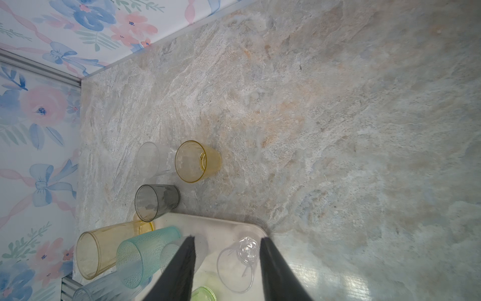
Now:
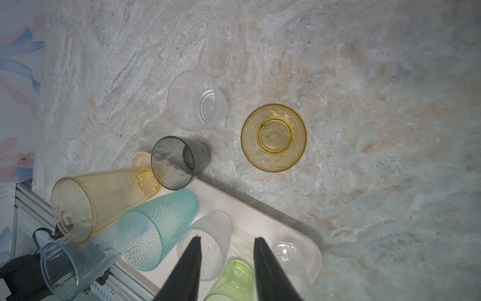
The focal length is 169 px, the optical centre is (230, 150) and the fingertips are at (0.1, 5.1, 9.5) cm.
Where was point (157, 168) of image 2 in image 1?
[140, 211]
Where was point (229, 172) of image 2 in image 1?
[194, 199]
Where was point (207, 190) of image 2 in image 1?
[183, 220]
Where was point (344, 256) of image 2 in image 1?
[286, 230]
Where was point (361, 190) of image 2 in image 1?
[273, 173]
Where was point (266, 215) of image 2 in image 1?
[222, 220]
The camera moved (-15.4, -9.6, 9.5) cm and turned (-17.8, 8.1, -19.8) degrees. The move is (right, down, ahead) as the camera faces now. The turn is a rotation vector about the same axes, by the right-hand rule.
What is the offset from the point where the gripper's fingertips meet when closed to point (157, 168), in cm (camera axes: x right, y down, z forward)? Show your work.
Match in image 1: (140, 211)
Lens distortion: small
With the camera's turn undone = (140, 211) rotated by (17.8, -8.1, 19.8) degrees = (103, 120)
Shift in x = 103 - 157 = -54 px
Pixels from centre = 103 - 230 = -127 px
Depth = (focal length * move right - pixels from centre * move ahead) / shift = (169 * (-15.4) - (-127) * 9.5) / (-54) = (-2602.6 - (-1206.5)) / (-54) = -1396.1 / (-54) = 25.9 cm
Right of the camera ≈ -11.1 cm
Down from the camera ≈ 2.5 cm
Offset = (right, down, depth) - fingertips = (-11.1, 2.5, 25.9) - (0.1, 5.1, 9.5) = (-11.2, -2.6, 16.4) cm
Between the fingers? no
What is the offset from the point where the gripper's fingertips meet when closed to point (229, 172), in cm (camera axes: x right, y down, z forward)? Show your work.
Match in image 1: (194, 199)
Lens distortion: small
With the camera's turn undone = (194, 199) rotated by (17.8, -8.1, 19.8) degrees = (164, 128)
Shift in x = 164 - 229 = -65 px
Pixels from centre = 164 - 230 = -66 px
Depth = (focal length * move right - pixels from centre * move ahead) / shift = (169 * (-15.4) - (-66) * 9.5) / (-65) = (-2602.6 - (-627)) / (-65) = -1975.6 / (-65) = 30.4 cm
Right of the camera ≈ -0.1 cm
Down from the camera ≈ 3.7 cm
Offset = (right, down, depth) - fingertips = (-0.1, 3.7, 30.4) - (0.1, 5.1, 9.5) = (-0.2, -1.4, 20.9) cm
Between the fingers? no
